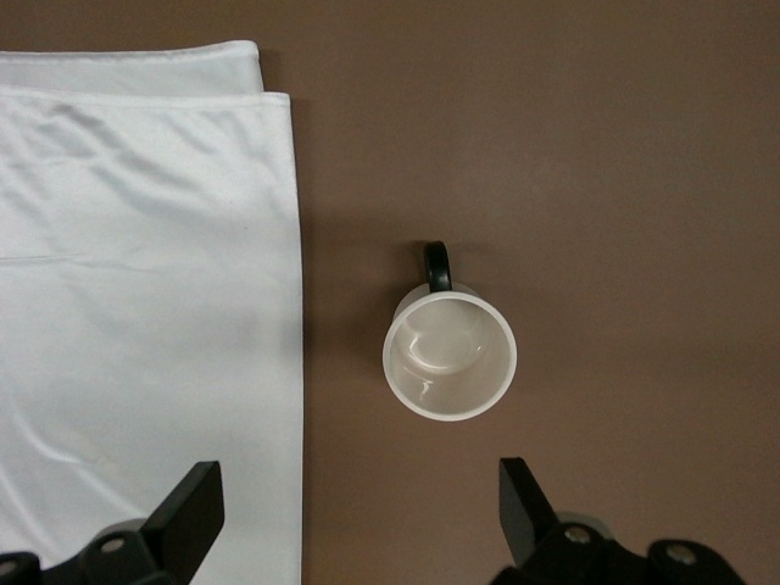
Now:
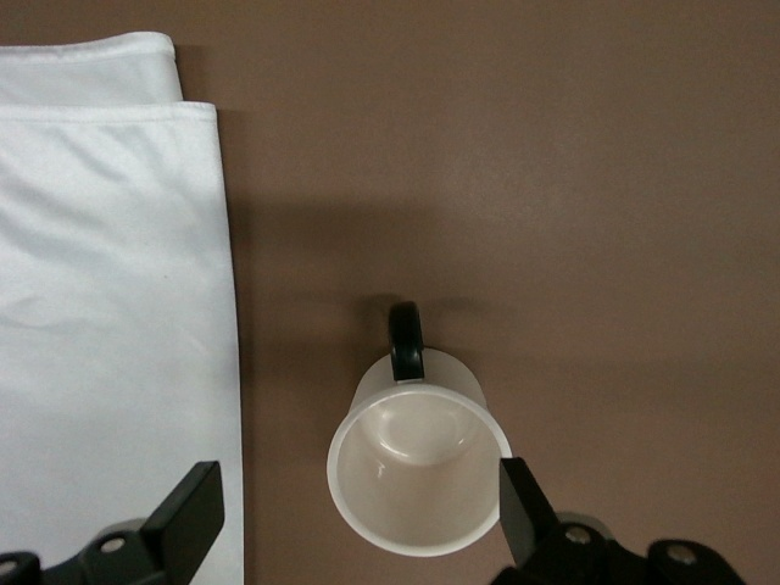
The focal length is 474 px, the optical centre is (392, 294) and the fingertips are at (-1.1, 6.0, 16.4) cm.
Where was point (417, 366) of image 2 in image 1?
[447, 282]
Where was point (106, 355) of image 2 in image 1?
[196, 291]
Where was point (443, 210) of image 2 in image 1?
[460, 175]
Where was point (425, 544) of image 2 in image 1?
[453, 412]
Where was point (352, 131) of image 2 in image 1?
[392, 115]
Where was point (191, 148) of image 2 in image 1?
[273, 127]
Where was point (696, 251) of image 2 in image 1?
[648, 204]
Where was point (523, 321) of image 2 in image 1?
[522, 259]
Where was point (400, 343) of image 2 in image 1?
[434, 266]
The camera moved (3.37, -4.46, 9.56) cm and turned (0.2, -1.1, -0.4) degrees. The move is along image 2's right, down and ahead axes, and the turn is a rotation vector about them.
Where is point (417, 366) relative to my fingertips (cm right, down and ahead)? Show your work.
In image 1: (447, 282)
Lens distortion: small
Corrected for the turn = (447, 282) rotated by (-0.2, 1.1, 0.4) degrees = (456, 284)
Disparity in y = 284 − 366 = -82 px
Pixels from centre = 284 − 294 = -10 px
Depth = (focal length × move down − pixels from centre × move ahead) / disparity = (474 × (-4.46) − (-10) × 9.56) / (-82) = (-2114.04 − (-95.6)) / (-82) = -2018.44 / (-82) = 24.6 cm
Right of the camera = (x − centre x) × depth / focal length = (417 − 392) × 24.6 / 474 = 1.3 cm
Down from the camera = (y − centre y) × depth / focal length = (366 − 294) × 24.6 / 474 = 3.7 cm
From the fingertips = (right, down, depth) − fingertips = (1.3, 3.7, 24.6) − (-1.1, 6.0, 16.4) = (2.4, -2.3, 8.2) cm
Would the fingertips close on that exact spot? no
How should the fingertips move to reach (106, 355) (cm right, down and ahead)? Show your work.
In image 1: (196, 291)
Lens distortion: small
Corrected for the turn = (196, 291) rotated by (-0.2, 1.1, 0.4) degrees = (207, 291)
Disparity in x = 207 − 106 = 101 px
Pixels from centre = 207 − 392 = -185 px
Depth = (focal length × move right − pixels from centre × move ahead) / disparity = (474 × 3.37 − (-185) × 9.56) / 101 = (1597.38 − (-1768.6)) / 101 = 3365.98 / 101 = 33.3 cm
Right of the camera ≈ -20.3 cm
Down from the camera ≈ 4.3 cm
From the fingertips = (right, down, depth) − fingertips = (-20.3, 4.3, 33.3) − (-1.1, 6.0, 16.4) = (-19.2, -1.7, 16.9) cm
Would the fingertips close on that exact spot? no
